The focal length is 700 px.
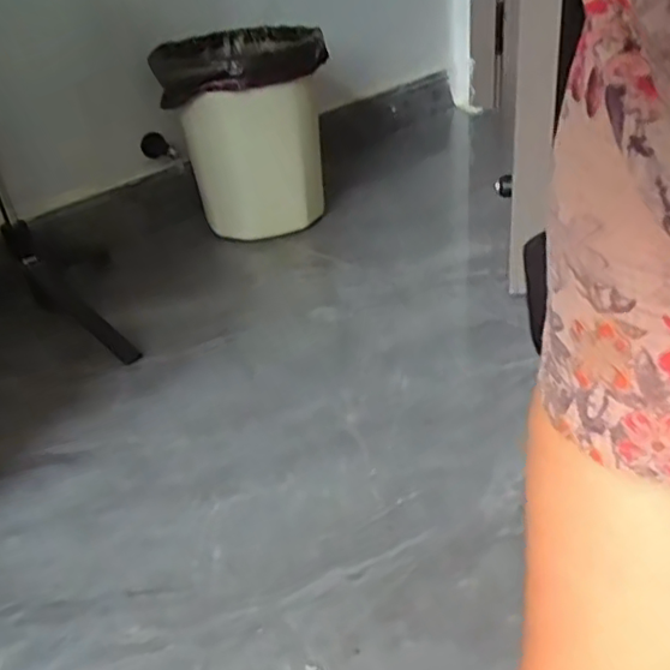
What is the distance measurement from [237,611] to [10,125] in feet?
2.127

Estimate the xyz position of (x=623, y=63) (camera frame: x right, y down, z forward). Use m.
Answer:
(0.072, -0.068, 0.175)

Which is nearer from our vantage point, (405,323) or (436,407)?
(436,407)

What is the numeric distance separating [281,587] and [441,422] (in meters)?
0.255

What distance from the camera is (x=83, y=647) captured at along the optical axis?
55.0 centimetres

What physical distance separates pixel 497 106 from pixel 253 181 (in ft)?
2.619

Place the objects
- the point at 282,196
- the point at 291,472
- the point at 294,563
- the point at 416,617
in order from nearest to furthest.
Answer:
1. the point at 416,617
2. the point at 294,563
3. the point at 291,472
4. the point at 282,196

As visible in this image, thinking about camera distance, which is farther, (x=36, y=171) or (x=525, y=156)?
(x=36, y=171)

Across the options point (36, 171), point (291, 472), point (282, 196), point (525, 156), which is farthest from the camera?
point (282, 196)

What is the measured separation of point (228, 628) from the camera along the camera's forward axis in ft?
1.808

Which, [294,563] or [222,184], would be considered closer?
[294,563]

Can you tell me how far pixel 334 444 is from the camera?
73.9cm

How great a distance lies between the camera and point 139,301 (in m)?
1.019

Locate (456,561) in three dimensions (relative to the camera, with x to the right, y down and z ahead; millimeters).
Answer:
(103, 191, 587)

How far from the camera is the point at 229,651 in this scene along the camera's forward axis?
1.747 ft

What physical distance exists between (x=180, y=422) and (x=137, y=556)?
18.3 centimetres

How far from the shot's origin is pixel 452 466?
68.2 cm

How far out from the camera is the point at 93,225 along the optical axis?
1090 mm

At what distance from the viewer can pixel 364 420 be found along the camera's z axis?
2.510 ft

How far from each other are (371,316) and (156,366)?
0.945 ft

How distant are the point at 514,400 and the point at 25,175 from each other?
75.1cm

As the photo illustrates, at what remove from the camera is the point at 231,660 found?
20.68 inches

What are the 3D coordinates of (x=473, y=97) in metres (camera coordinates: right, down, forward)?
(0.341, -0.583, 1.710)
